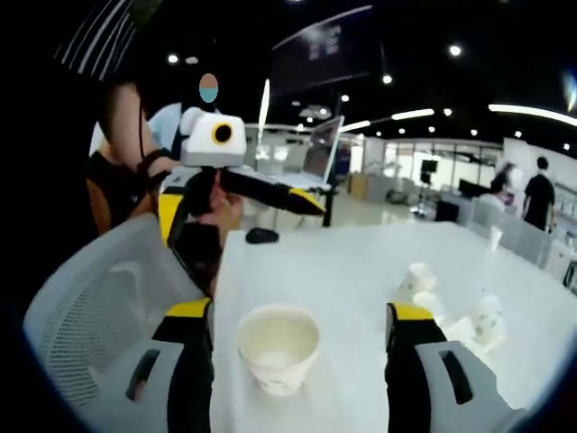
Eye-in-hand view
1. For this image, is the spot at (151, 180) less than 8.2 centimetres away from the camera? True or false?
false
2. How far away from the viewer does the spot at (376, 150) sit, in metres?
Looks like 4.973 metres.
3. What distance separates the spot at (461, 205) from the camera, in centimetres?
284.0 centimetres.
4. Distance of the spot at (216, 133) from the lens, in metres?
I'd say 0.182 metres.
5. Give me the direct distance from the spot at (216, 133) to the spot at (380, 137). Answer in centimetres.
Roughly 582.4 centimetres.
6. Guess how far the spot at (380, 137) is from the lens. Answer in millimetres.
Maybe 4889 millimetres.
